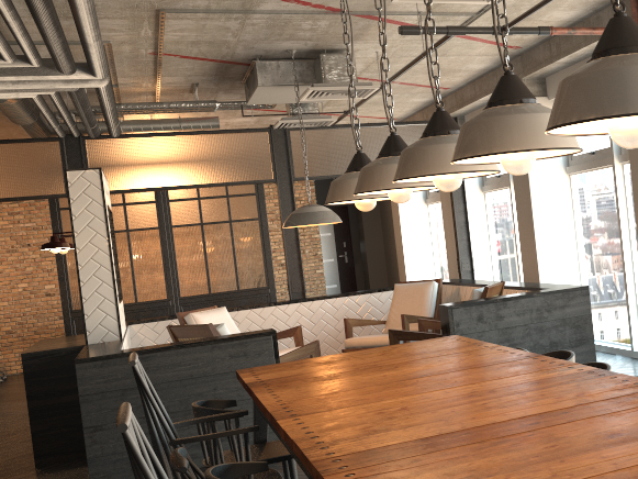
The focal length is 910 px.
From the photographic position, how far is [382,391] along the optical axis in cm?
363

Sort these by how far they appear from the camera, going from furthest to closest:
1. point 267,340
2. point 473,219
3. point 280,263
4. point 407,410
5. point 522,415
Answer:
point 280,263
point 473,219
point 267,340
point 407,410
point 522,415

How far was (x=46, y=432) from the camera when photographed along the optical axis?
300 inches

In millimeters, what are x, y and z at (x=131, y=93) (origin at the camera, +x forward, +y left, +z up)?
(10481, 1784, 1475)

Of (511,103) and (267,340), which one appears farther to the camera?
(267,340)

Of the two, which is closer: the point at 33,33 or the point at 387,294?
the point at 33,33

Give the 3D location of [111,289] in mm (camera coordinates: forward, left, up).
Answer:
(7702, 1440, -373)

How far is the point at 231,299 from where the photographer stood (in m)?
11.9

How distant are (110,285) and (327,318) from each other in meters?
3.01

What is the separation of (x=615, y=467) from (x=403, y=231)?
12843 mm

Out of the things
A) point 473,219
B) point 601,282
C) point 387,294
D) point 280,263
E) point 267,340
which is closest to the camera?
point 267,340

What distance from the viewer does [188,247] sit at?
38.9 ft

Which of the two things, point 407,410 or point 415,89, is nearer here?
point 407,410

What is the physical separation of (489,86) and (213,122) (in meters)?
3.23

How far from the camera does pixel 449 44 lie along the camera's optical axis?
8.60 m

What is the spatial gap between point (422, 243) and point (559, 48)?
22.3ft

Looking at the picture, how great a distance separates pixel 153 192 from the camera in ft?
38.7

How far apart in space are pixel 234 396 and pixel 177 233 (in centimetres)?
540

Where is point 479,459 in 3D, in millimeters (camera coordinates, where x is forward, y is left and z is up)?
(2320, -389, -559)

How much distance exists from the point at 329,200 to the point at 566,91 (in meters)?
2.63

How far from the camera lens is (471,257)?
11.2 metres

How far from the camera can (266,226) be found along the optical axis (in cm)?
1195

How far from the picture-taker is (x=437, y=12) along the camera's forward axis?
733cm
